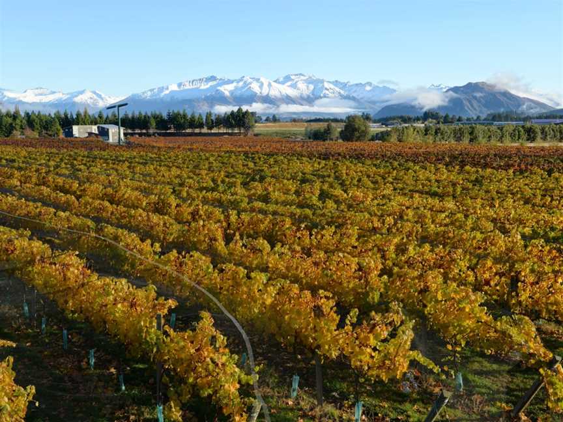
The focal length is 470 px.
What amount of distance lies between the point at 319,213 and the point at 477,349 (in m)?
12.1

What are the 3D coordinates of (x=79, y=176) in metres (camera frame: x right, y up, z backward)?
(-16.24, 2.80, -37.94)

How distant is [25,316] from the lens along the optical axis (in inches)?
521

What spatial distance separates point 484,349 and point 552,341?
293 cm

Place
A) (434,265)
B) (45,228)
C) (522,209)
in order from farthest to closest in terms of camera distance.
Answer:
(522,209), (45,228), (434,265)

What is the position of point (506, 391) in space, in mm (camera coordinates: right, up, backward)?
(4931, -3961, -10352)

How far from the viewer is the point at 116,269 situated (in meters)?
16.6

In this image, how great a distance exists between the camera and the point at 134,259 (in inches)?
577

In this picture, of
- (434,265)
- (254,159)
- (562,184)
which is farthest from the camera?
(254,159)

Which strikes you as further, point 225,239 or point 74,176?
point 74,176

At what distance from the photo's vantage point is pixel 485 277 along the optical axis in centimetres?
1370

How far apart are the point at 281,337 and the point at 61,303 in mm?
5771

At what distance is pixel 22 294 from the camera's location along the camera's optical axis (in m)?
14.6

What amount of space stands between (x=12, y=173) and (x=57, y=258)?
2753 centimetres

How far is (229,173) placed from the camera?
42.9 m

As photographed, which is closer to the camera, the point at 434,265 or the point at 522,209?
the point at 434,265

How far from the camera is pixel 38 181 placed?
33500mm

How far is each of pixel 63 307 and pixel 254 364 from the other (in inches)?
204

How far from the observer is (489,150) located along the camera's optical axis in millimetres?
74812

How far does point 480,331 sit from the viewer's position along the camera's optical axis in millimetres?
10586

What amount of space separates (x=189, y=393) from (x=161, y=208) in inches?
611

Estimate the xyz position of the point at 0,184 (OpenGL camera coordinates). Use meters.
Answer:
(-19.48, 1.83, -32.75)

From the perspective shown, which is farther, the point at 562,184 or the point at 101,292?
the point at 562,184
